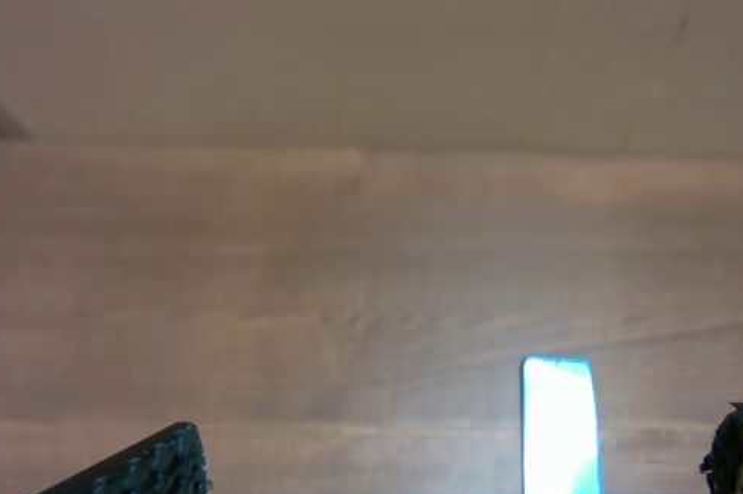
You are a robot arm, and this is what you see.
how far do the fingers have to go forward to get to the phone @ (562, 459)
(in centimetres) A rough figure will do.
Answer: Estimated 29 cm.
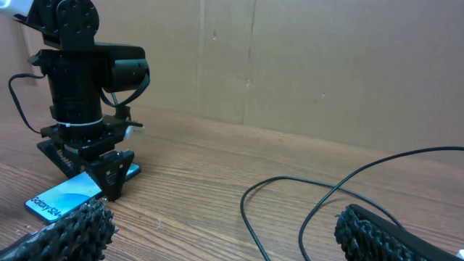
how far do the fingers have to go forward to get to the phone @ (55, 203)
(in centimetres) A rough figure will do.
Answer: Estimated 19 cm.
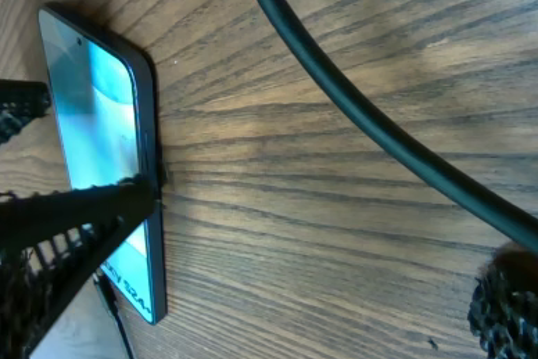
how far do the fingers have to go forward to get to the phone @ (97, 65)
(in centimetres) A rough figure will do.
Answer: Estimated 9 cm.
